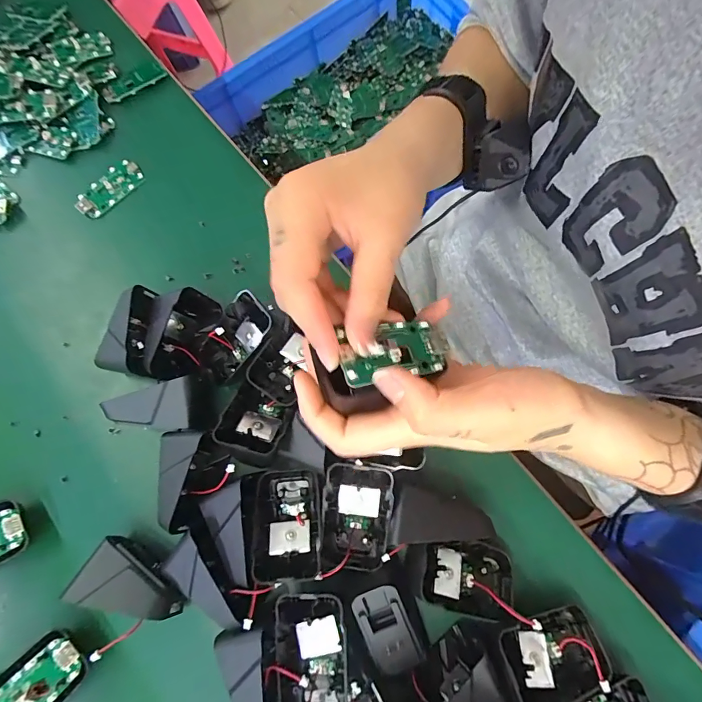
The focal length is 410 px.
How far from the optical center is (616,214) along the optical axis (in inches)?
8.32

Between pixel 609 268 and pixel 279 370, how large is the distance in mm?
219

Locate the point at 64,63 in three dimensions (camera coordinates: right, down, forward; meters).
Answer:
(-0.284, -0.284, 0.403)

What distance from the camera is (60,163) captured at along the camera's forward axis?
1.258 feet

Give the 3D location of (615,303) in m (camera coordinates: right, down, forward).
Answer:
(0.150, -0.027, 0.232)

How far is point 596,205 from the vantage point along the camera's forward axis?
217 mm

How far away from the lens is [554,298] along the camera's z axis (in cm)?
30.3

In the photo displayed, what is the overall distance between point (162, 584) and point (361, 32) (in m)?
0.923

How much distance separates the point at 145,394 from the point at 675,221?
1.052ft

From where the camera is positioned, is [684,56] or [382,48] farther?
[382,48]

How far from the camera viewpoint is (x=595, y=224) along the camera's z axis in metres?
0.223

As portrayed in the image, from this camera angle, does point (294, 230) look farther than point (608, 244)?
No

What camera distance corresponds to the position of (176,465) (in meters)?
0.274

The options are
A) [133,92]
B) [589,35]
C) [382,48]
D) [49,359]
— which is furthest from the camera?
[382,48]

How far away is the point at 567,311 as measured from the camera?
0.967 feet

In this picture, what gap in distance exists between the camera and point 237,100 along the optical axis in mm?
752

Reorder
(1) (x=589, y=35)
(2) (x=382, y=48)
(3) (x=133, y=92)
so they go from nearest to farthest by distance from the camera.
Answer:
(1) (x=589, y=35) → (3) (x=133, y=92) → (2) (x=382, y=48)

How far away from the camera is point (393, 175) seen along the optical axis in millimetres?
204

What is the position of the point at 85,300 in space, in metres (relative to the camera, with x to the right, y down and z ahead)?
(-0.227, -0.043, 0.349)

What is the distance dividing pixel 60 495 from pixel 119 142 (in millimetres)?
315

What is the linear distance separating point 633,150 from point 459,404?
0.486 feet

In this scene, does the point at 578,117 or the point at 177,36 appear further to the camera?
the point at 177,36

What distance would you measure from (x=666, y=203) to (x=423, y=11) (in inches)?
31.88
